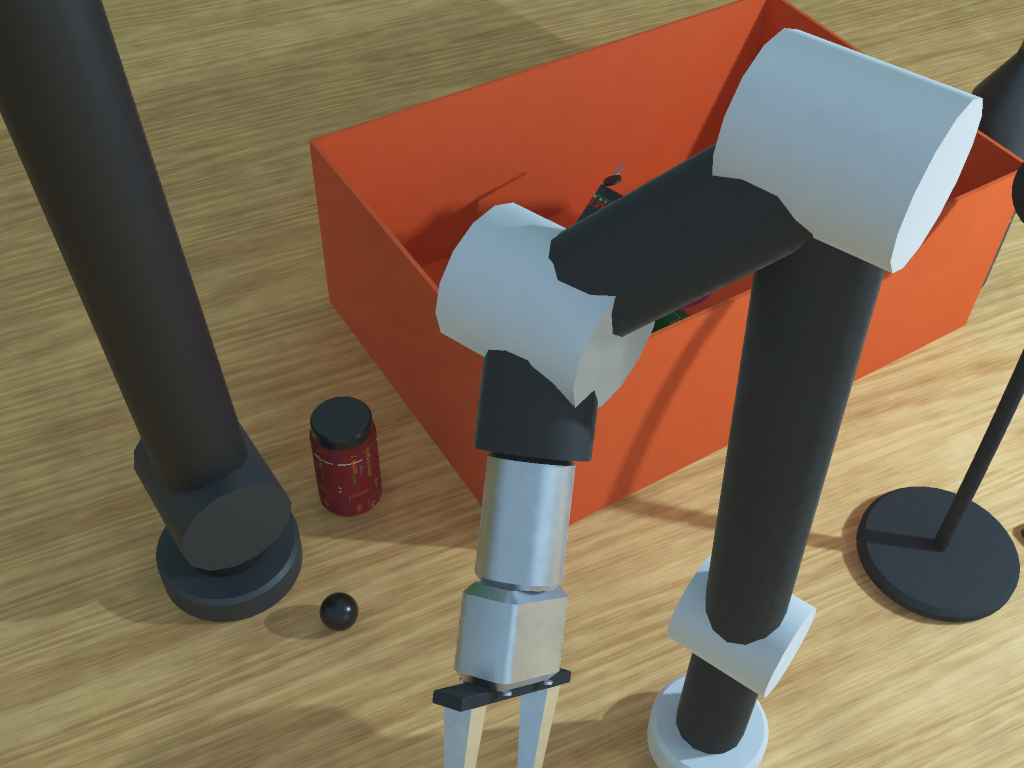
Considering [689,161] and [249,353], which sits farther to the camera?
[249,353]

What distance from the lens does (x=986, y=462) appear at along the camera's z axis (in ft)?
3.264

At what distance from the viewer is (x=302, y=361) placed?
4.129ft

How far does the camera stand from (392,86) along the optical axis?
5.315ft

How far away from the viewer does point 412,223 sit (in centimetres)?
130.9

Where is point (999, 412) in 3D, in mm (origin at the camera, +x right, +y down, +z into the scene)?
(402, 23, 961)

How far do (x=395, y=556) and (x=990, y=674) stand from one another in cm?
54.1

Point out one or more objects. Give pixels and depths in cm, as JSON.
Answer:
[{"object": "jar", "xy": [345, 456], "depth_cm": 104.8}]

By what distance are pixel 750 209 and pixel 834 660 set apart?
0.670 meters

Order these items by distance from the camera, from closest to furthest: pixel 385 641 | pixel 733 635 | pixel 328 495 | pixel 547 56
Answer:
pixel 733 635 → pixel 385 641 → pixel 328 495 → pixel 547 56

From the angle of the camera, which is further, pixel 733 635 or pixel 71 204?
pixel 733 635

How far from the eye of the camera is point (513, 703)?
0.992 meters

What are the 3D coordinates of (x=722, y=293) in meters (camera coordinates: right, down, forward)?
(0.242, -0.104, 1.342)

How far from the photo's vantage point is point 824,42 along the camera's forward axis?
458 mm

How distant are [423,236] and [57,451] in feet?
1.497

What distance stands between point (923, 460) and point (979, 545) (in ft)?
0.392

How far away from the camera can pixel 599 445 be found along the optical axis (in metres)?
1.052

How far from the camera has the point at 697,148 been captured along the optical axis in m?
1.498
